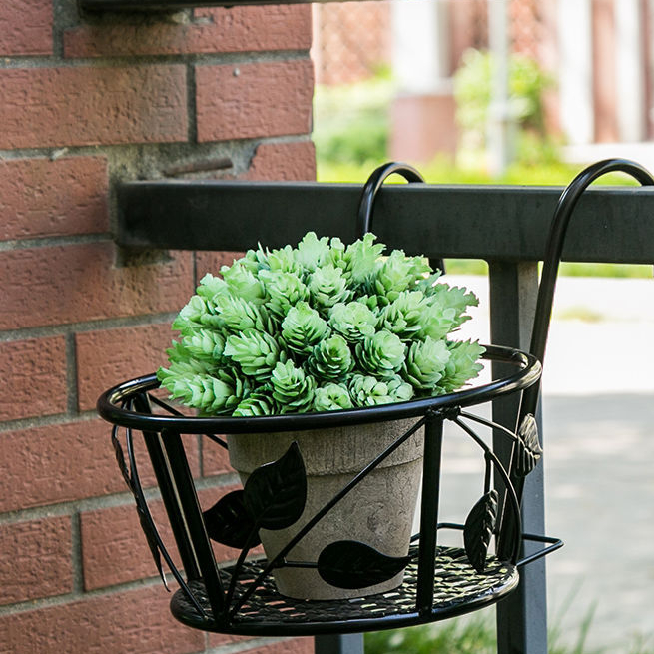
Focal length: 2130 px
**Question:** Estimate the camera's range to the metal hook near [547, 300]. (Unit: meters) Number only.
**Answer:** 1.337

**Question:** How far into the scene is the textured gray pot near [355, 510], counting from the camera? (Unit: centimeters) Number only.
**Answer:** 129.9

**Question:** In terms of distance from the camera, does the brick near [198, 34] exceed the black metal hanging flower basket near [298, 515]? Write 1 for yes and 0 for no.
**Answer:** 1

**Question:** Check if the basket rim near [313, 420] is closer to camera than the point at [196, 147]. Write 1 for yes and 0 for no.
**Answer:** 1

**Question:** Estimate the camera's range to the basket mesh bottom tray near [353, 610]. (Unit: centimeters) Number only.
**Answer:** 130.1

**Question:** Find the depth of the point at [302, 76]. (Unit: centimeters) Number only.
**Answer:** 184.3

